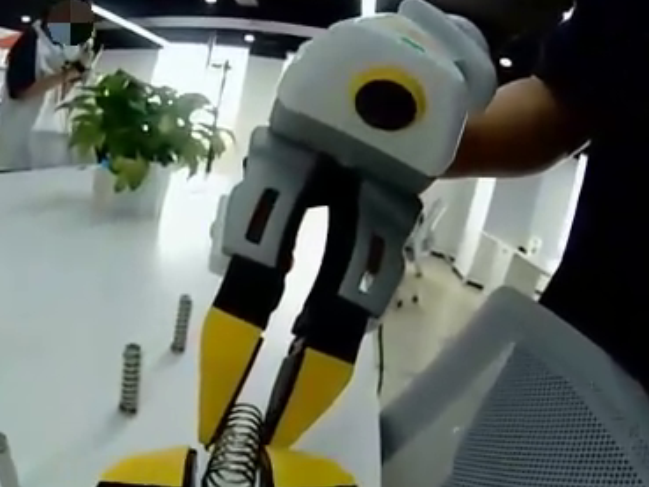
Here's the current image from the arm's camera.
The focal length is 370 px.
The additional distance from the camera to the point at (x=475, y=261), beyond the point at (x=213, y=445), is 453.2 centimetres.
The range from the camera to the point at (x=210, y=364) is 11.7 centimetres.
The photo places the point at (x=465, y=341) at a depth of 30.3 centimetres.
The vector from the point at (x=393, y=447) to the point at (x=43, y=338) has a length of 34.2 centimetres.
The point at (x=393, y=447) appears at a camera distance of 30.4 centimetres.
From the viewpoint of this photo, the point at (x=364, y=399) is 33.6 centimetres away.
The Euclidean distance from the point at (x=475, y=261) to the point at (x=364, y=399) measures 473.6 centimetres.
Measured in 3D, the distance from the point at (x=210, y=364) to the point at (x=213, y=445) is 3.0 centimetres.
